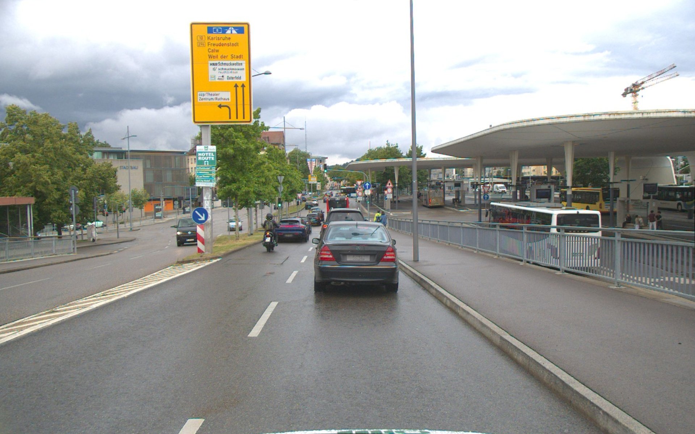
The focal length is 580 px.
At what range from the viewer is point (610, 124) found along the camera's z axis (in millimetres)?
31031

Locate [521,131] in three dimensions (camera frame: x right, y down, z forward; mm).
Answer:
(10030, -4669, 34777)

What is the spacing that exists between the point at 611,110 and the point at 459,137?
18.8 metres

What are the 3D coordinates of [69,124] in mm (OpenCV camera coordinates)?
(-28180, -8411, 58027)

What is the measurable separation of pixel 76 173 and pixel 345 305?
1917 inches

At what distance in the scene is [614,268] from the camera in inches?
416

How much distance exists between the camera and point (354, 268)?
10.7m

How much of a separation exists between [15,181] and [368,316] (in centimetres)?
4799

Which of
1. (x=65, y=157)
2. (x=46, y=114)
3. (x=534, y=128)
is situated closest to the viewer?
(x=534, y=128)

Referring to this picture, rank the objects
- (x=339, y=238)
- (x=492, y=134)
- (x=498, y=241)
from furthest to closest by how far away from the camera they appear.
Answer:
(x=492, y=134) > (x=498, y=241) > (x=339, y=238)

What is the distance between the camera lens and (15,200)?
4466 cm

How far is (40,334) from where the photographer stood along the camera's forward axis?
24.7 feet

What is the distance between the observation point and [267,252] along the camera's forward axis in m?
23.9

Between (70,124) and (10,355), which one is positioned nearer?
(10,355)

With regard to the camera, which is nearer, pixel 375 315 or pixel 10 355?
pixel 10 355

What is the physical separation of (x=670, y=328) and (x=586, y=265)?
5159 mm

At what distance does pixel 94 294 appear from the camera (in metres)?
12.2

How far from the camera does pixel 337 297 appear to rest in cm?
1095

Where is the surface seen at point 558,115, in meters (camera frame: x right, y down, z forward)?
(11.22, -5.12, 31.89)

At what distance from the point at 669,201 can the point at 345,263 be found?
240ft

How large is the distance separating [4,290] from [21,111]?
4191 cm

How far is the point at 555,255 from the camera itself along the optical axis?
43.9 feet

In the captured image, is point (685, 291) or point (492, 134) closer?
point (685, 291)
